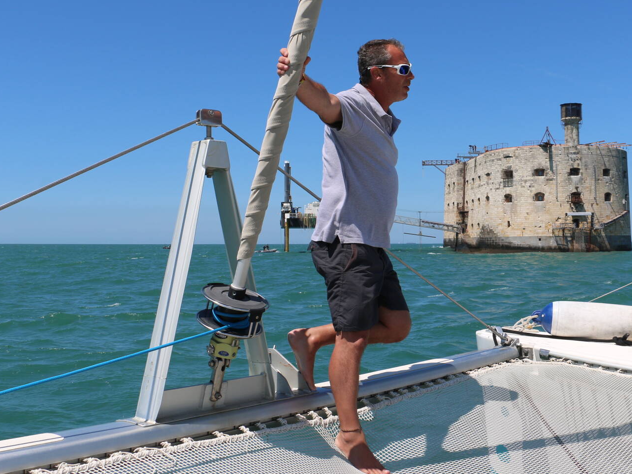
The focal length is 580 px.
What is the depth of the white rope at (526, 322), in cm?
353.9
